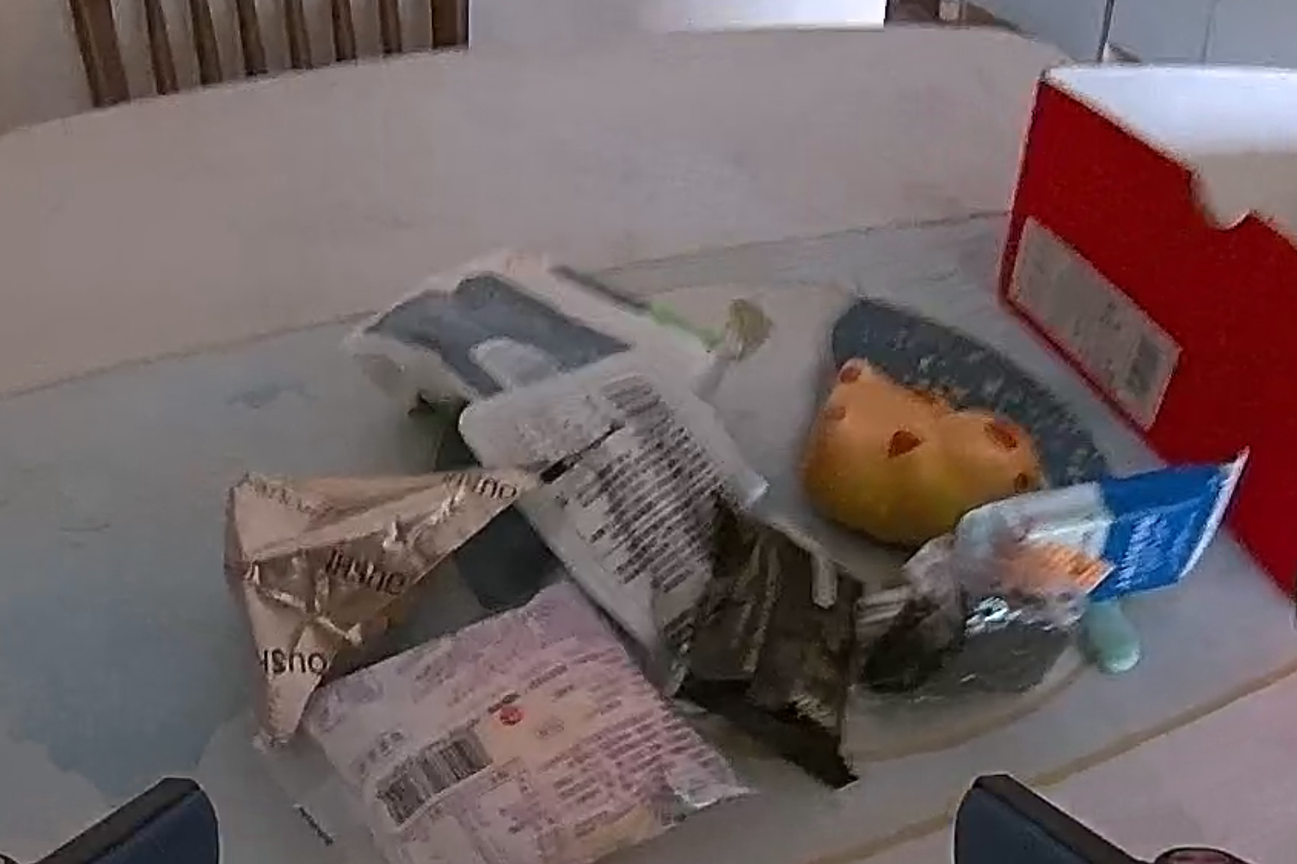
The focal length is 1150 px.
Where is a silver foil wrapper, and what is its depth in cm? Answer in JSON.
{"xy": [340, 583], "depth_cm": 30.0}
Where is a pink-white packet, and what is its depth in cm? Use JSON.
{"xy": [518, 752], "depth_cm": 26.3}
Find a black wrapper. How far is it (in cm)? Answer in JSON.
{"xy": [761, 643], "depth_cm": 28.9}
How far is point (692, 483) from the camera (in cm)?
33.8
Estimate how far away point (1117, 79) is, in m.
0.425
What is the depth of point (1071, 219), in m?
0.420
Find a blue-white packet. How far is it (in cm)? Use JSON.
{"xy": [1108, 535], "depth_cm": 31.2}
